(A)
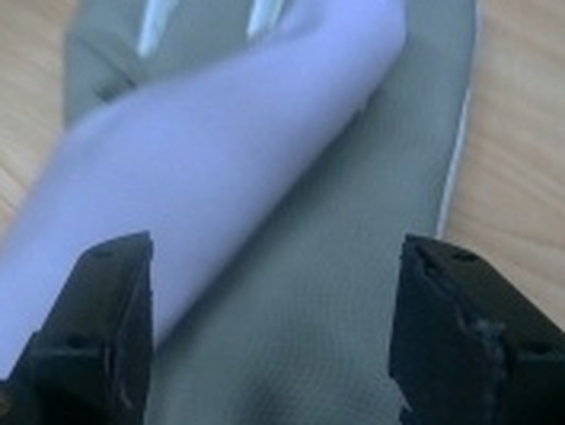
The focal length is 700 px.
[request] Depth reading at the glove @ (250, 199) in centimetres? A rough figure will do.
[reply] Maybe 15 cm.
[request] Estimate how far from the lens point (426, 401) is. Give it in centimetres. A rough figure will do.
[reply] That's 9 cm.
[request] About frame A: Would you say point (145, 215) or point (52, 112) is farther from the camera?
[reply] Point (52, 112) is the farther one.
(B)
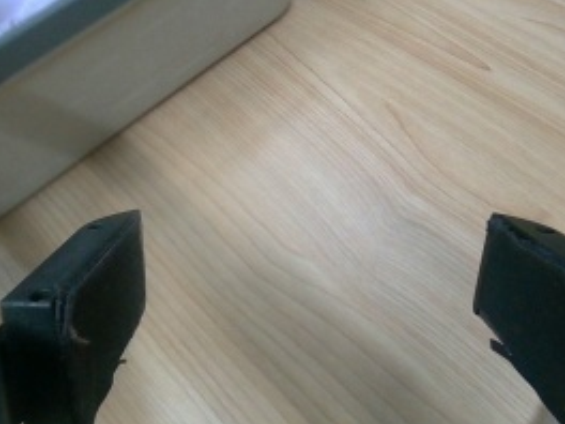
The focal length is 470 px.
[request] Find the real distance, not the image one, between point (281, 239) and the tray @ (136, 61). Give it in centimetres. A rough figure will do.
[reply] Roughly 12 cm.
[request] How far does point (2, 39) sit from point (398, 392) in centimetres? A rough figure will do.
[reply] I'd say 21 cm.
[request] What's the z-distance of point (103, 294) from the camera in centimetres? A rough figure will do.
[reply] Roughly 8 cm.
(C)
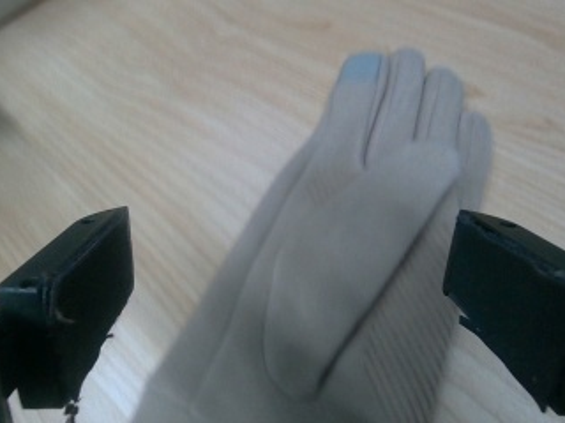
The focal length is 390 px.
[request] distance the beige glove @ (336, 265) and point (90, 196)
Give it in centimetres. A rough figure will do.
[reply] It comes to 12 cm.
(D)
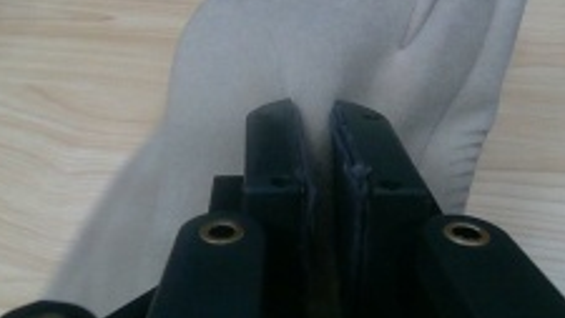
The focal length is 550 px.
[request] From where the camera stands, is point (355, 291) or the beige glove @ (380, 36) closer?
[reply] I'd say point (355, 291).
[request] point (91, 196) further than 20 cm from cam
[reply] yes
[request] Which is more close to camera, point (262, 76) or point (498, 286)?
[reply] Point (498, 286) is the nearer one.
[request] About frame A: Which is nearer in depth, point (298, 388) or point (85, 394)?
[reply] Point (85, 394) is nearer.
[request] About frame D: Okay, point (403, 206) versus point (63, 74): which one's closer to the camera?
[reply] Point (403, 206) is nearer the lens.
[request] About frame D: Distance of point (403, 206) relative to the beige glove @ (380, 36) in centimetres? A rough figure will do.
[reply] About 8 cm apart.
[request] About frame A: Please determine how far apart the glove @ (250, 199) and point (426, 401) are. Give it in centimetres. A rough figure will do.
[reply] About 7 cm, straight-line.
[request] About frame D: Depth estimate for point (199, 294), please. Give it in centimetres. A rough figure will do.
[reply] Point (199, 294) sits about 6 cm away.
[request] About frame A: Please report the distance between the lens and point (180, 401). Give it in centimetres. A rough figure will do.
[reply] It's about 13 cm away.
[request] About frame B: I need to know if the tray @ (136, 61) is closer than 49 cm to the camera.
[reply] yes
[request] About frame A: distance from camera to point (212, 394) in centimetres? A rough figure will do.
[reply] 13 cm from the camera.
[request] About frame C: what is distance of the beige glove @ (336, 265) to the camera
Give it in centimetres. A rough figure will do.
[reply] It's about 15 cm away.
